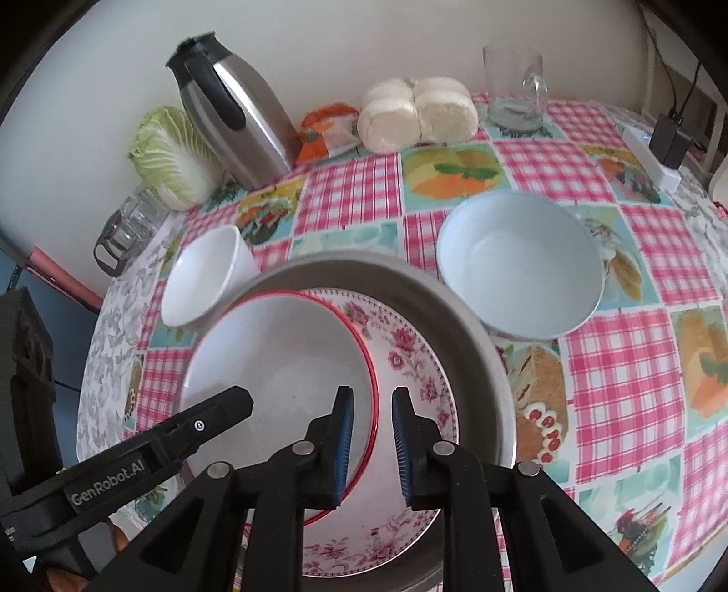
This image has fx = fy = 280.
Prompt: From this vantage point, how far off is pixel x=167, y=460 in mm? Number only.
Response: 76

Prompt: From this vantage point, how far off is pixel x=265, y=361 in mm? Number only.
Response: 159

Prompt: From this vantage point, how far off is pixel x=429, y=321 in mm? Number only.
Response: 152

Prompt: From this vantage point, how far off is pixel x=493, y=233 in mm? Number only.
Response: 189

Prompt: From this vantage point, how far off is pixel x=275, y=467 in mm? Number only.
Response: 67

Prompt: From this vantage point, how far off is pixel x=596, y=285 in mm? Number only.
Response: 131

